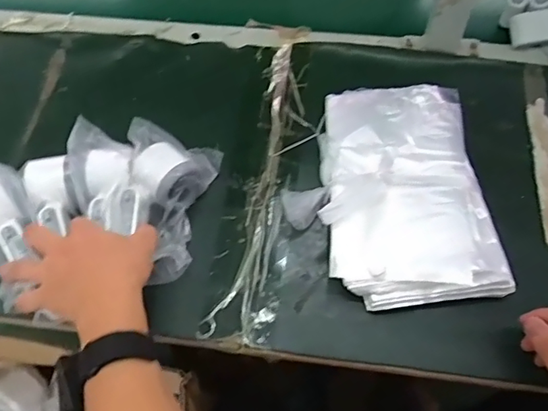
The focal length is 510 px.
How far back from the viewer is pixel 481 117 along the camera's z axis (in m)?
0.598

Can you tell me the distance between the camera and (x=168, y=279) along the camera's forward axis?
508mm

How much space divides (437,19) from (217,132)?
303 millimetres

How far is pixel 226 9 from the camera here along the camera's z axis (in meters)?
1.986

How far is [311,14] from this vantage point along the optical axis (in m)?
1.674

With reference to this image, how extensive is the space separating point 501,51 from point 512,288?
35.3 centimetres

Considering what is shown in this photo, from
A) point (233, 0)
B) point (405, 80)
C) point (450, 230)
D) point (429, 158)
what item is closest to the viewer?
point (450, 230)

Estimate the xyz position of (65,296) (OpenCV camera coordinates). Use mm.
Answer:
(-177, 77, 435)

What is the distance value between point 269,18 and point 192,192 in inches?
57.43

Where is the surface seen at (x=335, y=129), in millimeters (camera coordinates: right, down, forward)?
(68, -83, 561)

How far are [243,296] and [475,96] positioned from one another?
36.2 cm

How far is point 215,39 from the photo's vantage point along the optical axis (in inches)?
27.38

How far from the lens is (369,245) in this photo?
1.611ft

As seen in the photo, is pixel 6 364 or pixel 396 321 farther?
pixel 6 364

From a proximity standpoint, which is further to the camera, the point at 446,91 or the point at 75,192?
the point at 446,91

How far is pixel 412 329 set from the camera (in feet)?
1.735

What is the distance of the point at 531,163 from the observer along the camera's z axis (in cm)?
57.2

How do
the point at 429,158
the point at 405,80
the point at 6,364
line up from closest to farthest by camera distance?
the point at 429,158 → the point at 405,80 → the point at 6,364

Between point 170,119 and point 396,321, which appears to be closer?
point 396,321

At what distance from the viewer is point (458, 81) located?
60.6 centimetres

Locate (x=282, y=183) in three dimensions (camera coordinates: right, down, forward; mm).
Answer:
(10, -25, 576)

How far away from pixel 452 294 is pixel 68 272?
352 mm

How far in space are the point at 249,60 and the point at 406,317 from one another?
1.236 feet
